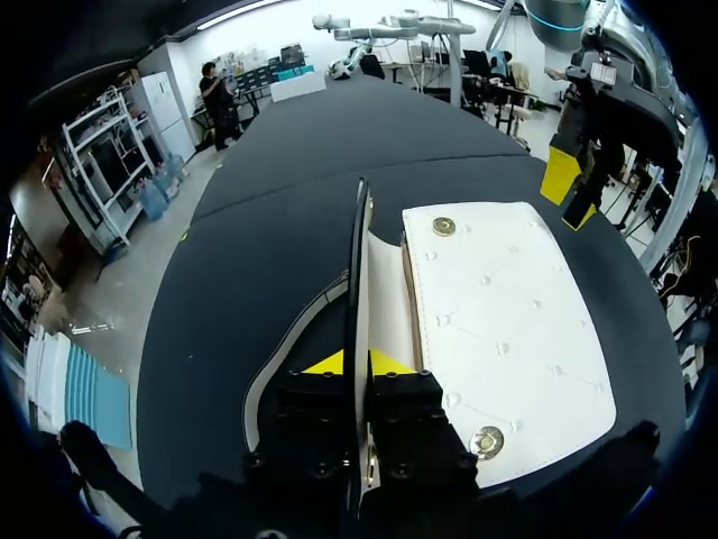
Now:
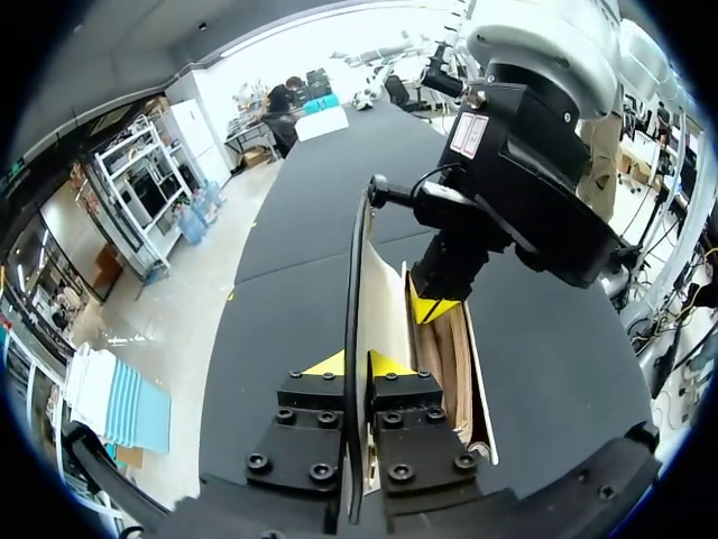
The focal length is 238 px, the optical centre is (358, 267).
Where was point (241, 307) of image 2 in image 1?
[195, 247]
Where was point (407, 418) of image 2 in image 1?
on the gripper
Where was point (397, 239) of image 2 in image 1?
[395, 167]
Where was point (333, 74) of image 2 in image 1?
[310, 51]
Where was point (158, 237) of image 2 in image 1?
[119, 213]
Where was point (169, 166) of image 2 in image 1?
[134, 139]
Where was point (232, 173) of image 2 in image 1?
[197, 149]
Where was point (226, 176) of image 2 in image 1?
[190, 152]
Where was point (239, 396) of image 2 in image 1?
[185, 366]
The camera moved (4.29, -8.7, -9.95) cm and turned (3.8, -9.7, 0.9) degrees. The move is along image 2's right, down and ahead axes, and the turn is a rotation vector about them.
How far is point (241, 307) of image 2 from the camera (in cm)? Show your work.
Same point in image 1: (195, 247)
Lens distortion: too large to triangulate
Depth by eye ≈ 43.9 cm
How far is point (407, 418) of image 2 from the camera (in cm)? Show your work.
Same point in image 1: it moves with the camera, so can't triangulate
Depth by eye ≈ 6.8 cm
